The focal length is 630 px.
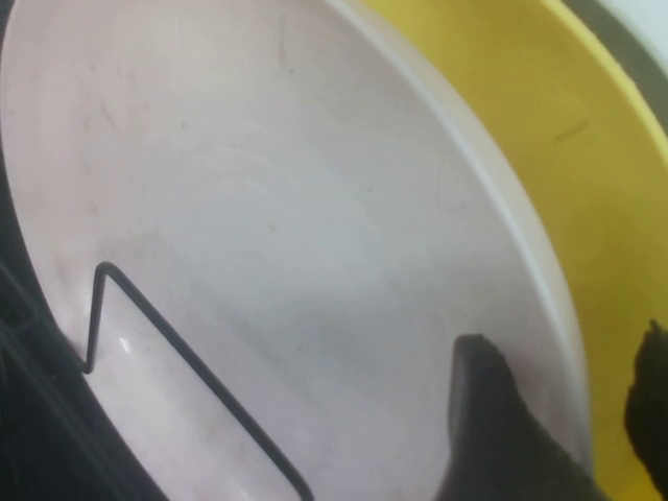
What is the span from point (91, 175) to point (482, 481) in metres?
0.147

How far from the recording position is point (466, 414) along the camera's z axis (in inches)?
3.35

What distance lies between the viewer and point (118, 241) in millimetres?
192

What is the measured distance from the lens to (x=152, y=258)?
188mm

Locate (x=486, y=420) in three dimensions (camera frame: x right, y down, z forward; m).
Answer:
(0.021, 0.021, 0.083)

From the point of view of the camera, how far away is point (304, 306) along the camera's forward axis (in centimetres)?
15.9

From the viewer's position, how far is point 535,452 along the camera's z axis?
74mm

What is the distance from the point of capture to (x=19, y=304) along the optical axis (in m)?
0.232

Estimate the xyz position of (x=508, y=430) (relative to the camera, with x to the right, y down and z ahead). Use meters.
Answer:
(0.023, 0.022, 0.080)

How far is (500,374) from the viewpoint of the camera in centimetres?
9.5

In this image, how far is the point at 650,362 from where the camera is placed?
0.366 ft

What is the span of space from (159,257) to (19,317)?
0.258 ft

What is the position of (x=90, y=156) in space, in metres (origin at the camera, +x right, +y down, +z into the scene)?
(-0.065, -0.028, 0.175)

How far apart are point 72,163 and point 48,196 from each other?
1.5cm

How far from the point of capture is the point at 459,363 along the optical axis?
10.8cm
